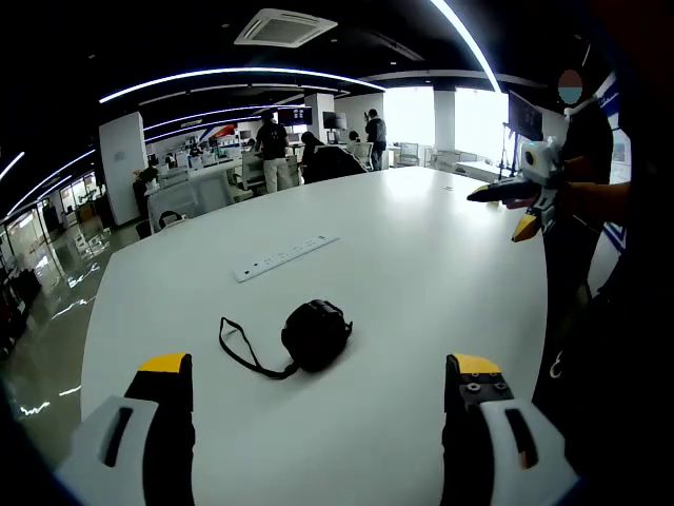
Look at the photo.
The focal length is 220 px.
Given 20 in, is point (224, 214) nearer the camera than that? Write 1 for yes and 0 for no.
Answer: 0
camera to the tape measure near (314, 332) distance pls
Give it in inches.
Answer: Looks like 9.9 in.
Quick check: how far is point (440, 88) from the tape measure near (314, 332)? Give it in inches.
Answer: roughly 248.6 in
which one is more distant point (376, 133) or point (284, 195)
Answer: Point (376, 133) is further.
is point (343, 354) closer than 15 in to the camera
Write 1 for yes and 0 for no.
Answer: 1
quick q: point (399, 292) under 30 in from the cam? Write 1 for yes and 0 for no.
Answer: 1
